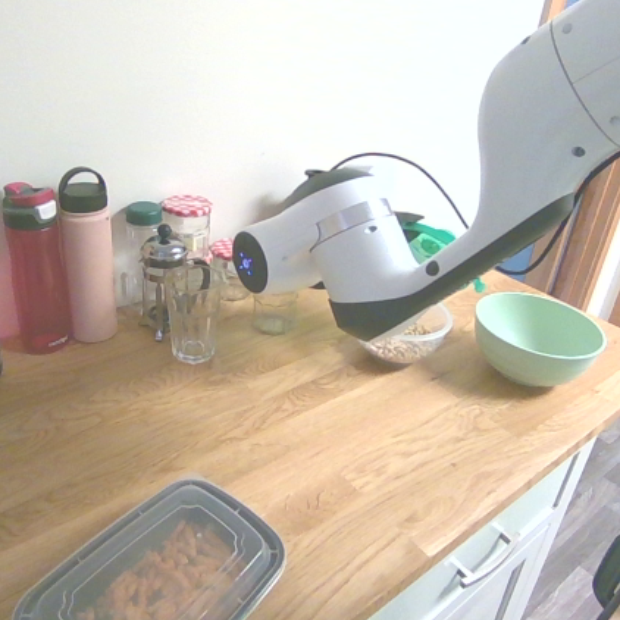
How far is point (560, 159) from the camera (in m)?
0.422
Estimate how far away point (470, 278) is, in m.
0.508
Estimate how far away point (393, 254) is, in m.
0.566
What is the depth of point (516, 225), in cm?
46.0
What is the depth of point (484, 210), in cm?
47.3
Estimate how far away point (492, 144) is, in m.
0.445
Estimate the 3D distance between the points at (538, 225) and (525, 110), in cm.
9.2
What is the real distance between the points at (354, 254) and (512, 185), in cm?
16.5
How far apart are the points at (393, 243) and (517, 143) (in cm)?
16.8
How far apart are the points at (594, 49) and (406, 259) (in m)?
0.247
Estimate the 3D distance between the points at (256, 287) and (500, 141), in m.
0.288
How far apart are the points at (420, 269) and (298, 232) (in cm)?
12.8
